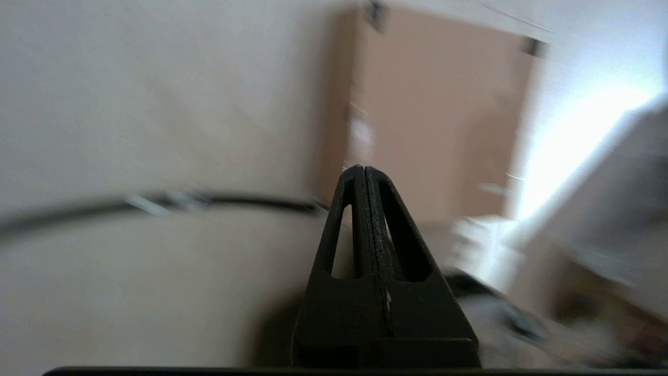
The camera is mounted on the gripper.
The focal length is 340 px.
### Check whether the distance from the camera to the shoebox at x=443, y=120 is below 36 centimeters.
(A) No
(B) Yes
(A)

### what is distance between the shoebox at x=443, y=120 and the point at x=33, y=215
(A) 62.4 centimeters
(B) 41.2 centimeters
(A)

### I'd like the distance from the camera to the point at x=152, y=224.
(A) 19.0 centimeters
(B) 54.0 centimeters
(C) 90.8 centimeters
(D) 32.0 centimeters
(B)

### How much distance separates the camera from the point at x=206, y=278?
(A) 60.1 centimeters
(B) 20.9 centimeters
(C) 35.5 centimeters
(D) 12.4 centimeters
(A)

